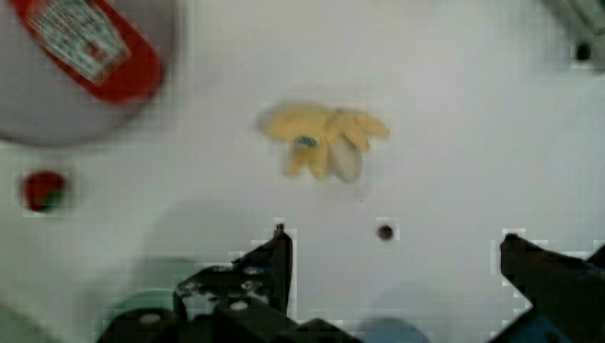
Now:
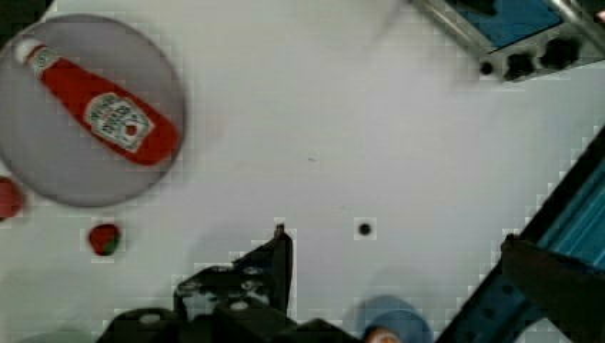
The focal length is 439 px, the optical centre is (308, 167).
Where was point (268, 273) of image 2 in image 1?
on the gripper
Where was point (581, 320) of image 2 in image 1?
on the gripper
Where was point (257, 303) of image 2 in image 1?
on the gripper
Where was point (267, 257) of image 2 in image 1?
on the gripper
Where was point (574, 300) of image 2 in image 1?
on the gripper
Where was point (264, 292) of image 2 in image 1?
on the gripper
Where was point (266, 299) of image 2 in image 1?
on the gripper
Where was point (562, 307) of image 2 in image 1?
on the gripper
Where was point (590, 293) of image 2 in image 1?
on the gripper
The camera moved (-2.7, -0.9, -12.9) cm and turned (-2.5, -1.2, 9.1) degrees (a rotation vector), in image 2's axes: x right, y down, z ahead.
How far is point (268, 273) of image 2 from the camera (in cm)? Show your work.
Match in image 1: it moves with the camera, so can't triangulate
Depth by eye ≈ 12.2 cm
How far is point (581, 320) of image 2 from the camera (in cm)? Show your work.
Match in image 1: it moves with the camera, so can't triangulate
Depth by eye ≈ 12.3 cm
